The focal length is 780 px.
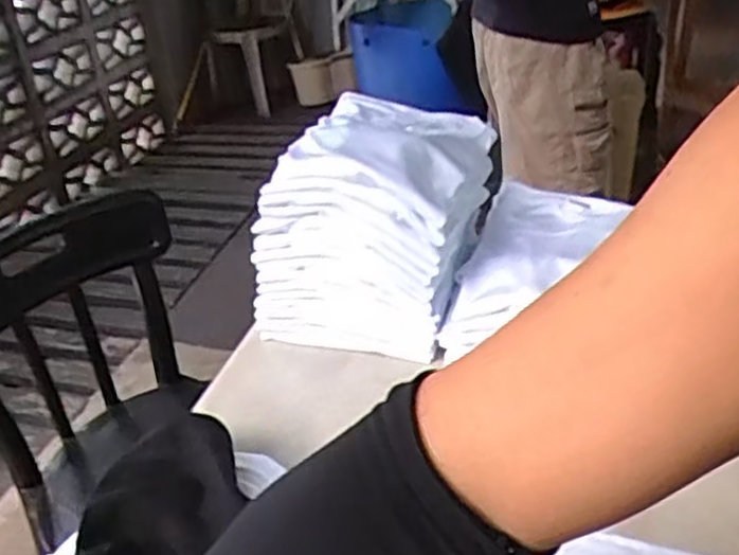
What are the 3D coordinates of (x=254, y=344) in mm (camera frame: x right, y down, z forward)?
(-132, 77, 889)

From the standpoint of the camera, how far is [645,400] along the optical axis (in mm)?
252

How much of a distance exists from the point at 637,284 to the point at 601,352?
0.084ft

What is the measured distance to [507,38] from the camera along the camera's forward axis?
5.786 ft

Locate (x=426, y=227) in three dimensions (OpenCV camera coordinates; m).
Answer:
(0.056, -0.049, 0.763)

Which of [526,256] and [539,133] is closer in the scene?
[526,256]

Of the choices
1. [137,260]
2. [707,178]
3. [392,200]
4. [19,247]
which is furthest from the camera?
[137,260]

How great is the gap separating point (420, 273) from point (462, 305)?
5.4cm

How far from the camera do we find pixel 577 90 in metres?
1.793

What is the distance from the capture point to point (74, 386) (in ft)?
7.402

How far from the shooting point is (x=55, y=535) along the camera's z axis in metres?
1.091

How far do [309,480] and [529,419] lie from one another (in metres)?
0.115

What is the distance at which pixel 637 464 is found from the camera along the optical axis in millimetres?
264

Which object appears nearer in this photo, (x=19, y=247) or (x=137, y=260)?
(x=19, y=247)

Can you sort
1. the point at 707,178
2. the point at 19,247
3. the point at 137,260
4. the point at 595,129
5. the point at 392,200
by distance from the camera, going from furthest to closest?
the point at 595,129, the point at 137,260, the point at 19,247, the point at 392,200, the point at 707,178

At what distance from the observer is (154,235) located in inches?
47.94

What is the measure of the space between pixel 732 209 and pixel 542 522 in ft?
0.441

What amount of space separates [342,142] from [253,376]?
269 millimetres

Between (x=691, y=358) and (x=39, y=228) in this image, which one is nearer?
(x=691, y=358)

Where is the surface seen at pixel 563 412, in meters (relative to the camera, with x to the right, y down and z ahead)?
(0.067, 0.047, 0.268)

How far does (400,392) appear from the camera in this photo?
333 millimetres

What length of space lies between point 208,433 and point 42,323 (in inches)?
76.87

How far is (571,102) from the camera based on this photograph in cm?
180.9
